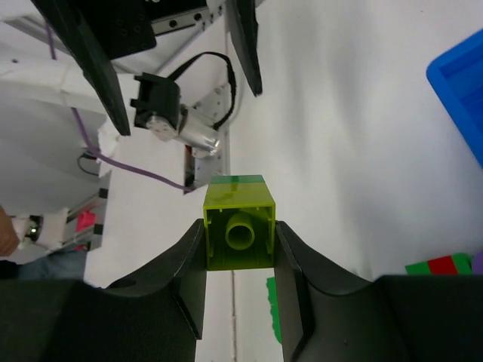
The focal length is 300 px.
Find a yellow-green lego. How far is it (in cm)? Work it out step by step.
Location: (238, 207)
Edges: (205, 223), (275, 221)
Apparent span = √((275 − 205)² + (223 − 221)²) = 70 px
Real span ≈ 3.1 cm
Distance = focal length × real span ÷ apparent span = 300 × 3.1 ÷ 70 = 13.3 cm
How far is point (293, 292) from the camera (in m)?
0.091
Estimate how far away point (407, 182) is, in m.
0.313
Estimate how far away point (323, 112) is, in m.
0.413
